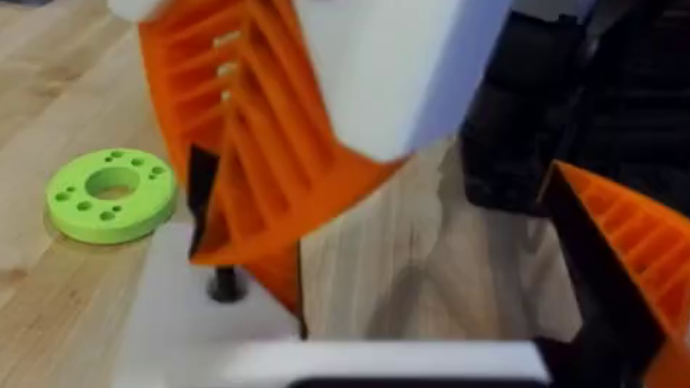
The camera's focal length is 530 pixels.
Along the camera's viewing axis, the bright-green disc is 40.2 cm out.
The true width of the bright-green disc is 8.7 cm.
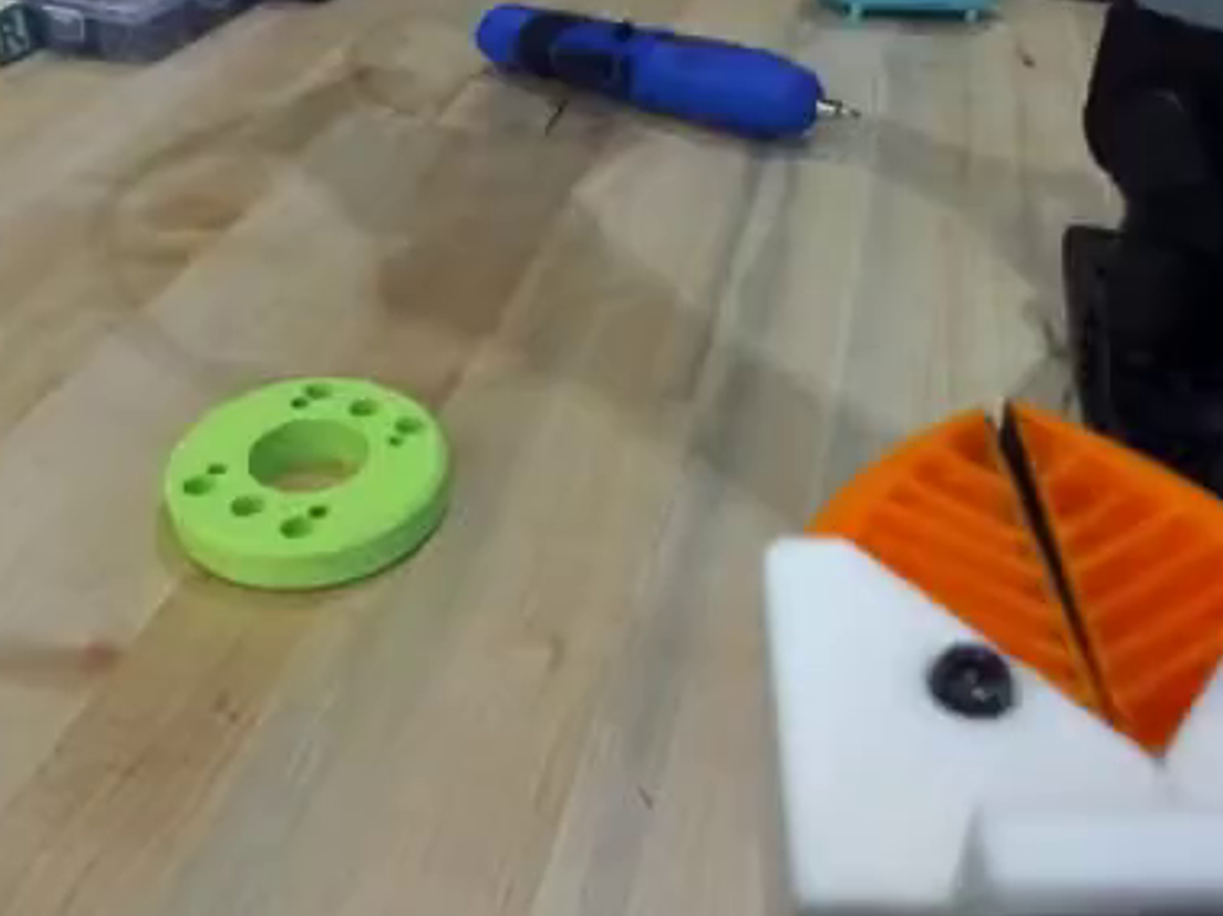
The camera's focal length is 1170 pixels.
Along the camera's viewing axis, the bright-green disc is 40.3 cm out.
